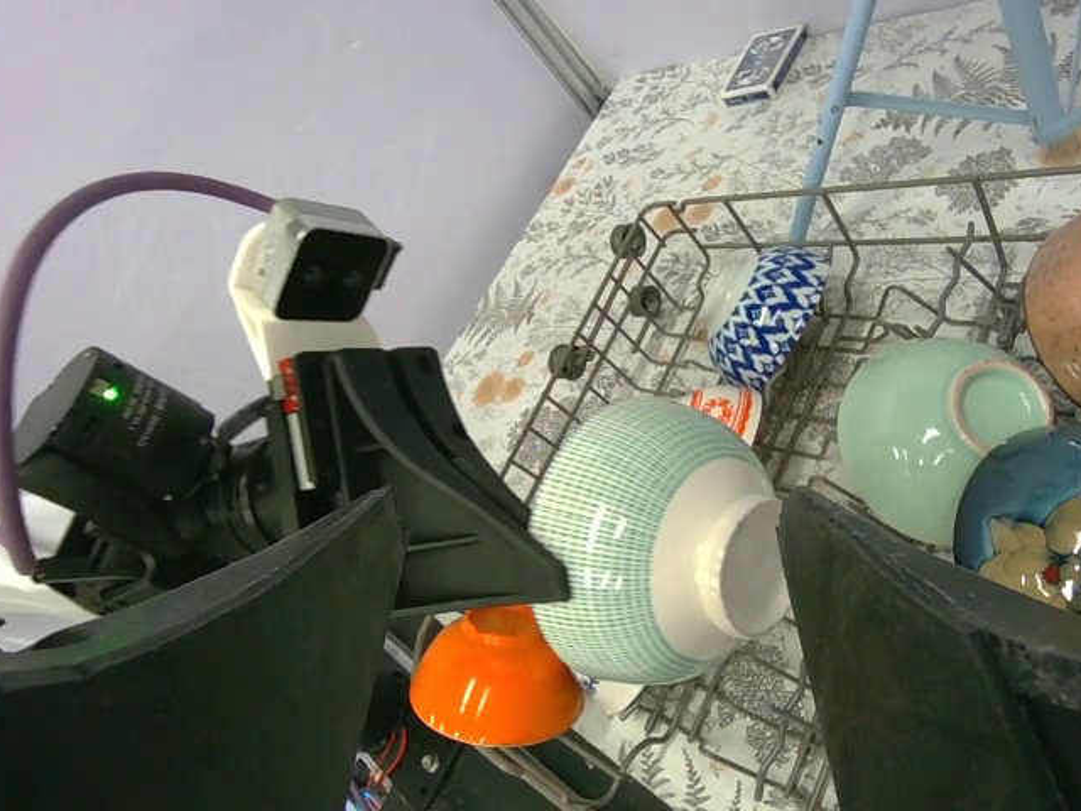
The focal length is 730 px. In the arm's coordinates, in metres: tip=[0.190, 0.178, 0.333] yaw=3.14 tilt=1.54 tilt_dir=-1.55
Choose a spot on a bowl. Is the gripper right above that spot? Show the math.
Bowl: pixel (657, 506)
Where the gripper would land: (996, 776)
Error right in the picture ~ -0.029 m
Error up in the picture ~ 0.045 m
Picture right, in the arm's axes = (cos(yaw), sin(yaw)) = (cos(3.14), sin(3.14)) = (-1.000, 0.002)
Picture up, in the arm's axes = (-sin(yaw), cos(yaw)) = (-0.002, -1.000)
Move = error right * picture right + error up * picture up = -0.029 * (-1.000, 0.002) + 0.045 * (-0.002, -1.000) = (0.029, -0.045) m
Goal = tip + move = (0.190, 0.178) + (0.029, -0.045) = (0.219, 0.133) m
Distance to move = sqrt(0.029**2 + (-0.045)**2) = 0.054 m
Lined up (within 0.02 m)? 0.054 >= 0.02, so no
